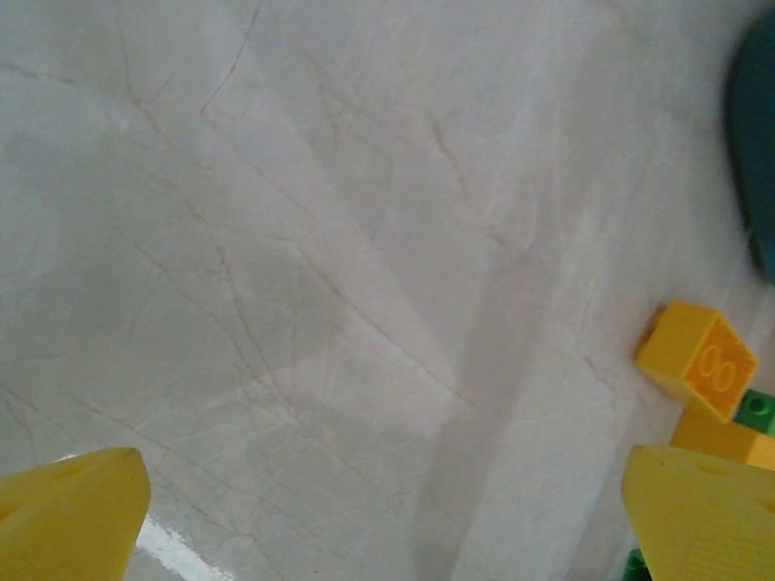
Is the yellow lego at (690,354) still farther away than 5.3 cm along the line the tool tip is pointing?

yes

In which direction and by how much should the end effector translate sideways to align with the yellow lego at (690,354)? A rough figure will do.

12 cm to the right

Is 8 cm more than the distance from the fingertips to the square yellow brick at (700,432)?

no

Determine how far the end effector tips are from the green lego at (755,414). A rough figure will do.

25 cm

